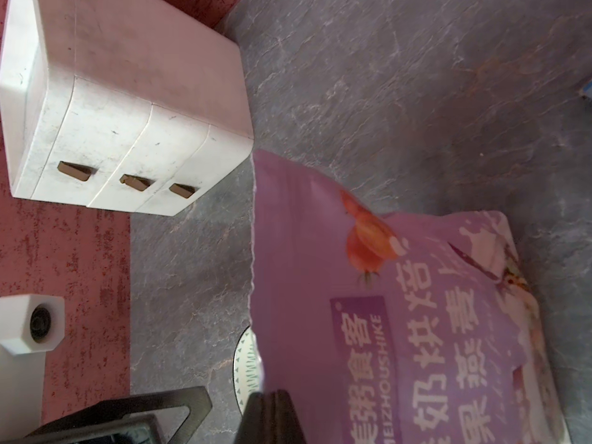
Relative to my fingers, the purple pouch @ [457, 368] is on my right.
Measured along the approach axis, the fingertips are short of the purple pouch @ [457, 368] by 3.1 cm.
